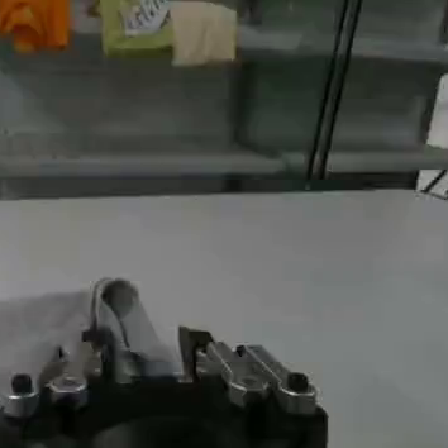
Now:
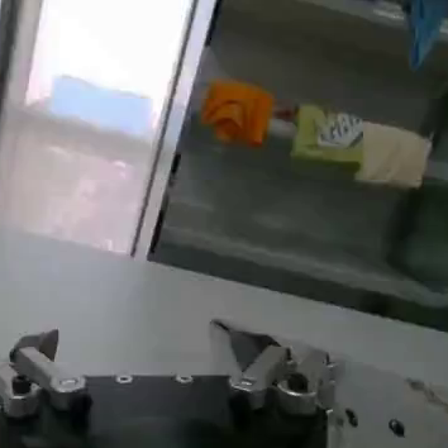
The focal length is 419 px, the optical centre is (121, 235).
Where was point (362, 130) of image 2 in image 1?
[168, 10]
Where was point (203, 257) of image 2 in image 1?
[60, 182]
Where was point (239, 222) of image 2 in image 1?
[85, 136]
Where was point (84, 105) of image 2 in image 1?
out of view
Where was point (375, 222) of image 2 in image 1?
[216, 106]
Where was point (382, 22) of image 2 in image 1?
out of view
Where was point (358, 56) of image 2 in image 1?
out of view
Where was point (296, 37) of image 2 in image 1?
out of view
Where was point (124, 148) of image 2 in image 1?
out of view
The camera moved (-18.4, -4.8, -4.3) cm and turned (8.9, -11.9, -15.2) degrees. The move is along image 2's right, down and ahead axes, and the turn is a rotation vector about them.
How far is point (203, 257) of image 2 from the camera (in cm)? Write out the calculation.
Match in image 1: (60, 182)
Lens distortion: small
With the camera's turn undone = (60, 182) rotated by (-8.9, 11.9, 15.2) degrees = (154, 245)
Disparity in x = 154 - 203 = -49 px
Pixels from centre = 154 - 121 = 33 px
Depth = (focal length * move right - pixels from centre * move ahead) / disparity = (419 * (-18.4) - 33 * (-4.3)) / (-49) = (-7709.6 - (-141.9)) / (-49) = -7567.7 / (-49) = 154.4 cm
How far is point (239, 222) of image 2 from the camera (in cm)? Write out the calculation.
Match in image 1: (85, 136)
Lens distortion: small
With the camera's turn undone = (85, 136) rotated by (-8.9, 11.9, 15.2) degrees = (190, 207)
Disparity in x = 190 - 239 = -49 px
Pixels from centre = 190 - 121 = 69 px
Depth = (focal length * move right - pixels from centre * move ahead) / disparity = (419 * (-18.4) - 69 * (-4.3)) / (-49) = (-7709.6 - (-296.7)) / (-49) = -7412.9 / (-49) = 151.3 cm
